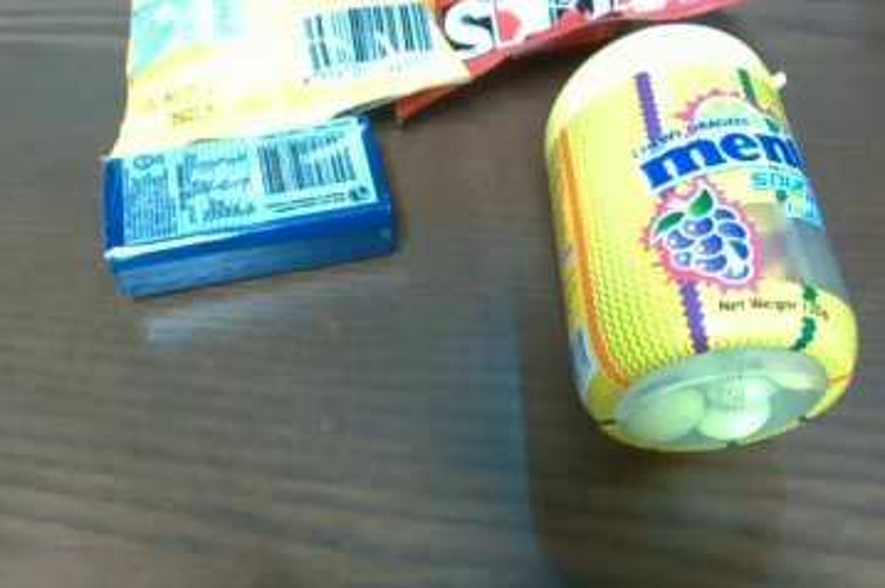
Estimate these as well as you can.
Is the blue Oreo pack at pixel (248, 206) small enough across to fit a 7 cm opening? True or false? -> true
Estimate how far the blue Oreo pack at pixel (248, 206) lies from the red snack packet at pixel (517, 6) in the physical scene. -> about 10.7 cm
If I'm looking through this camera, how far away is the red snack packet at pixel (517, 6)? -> about 24.2 cm
